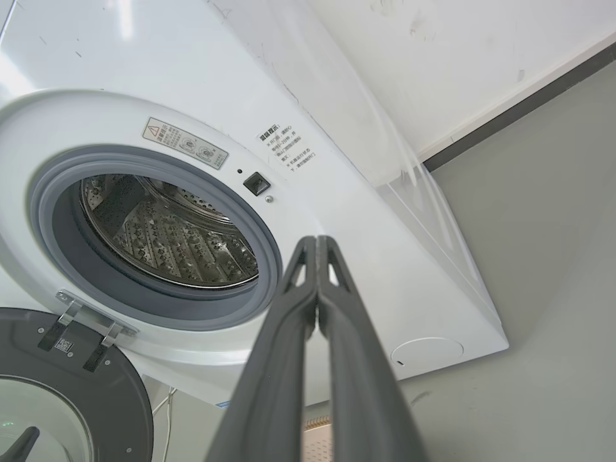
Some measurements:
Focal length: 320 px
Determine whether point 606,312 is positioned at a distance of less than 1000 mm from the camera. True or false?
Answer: true
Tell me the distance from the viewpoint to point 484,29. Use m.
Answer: 0.701 m.
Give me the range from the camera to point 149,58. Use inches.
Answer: Approximately 9.9 in.
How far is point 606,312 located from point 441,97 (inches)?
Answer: They're about 23.7 in apart.
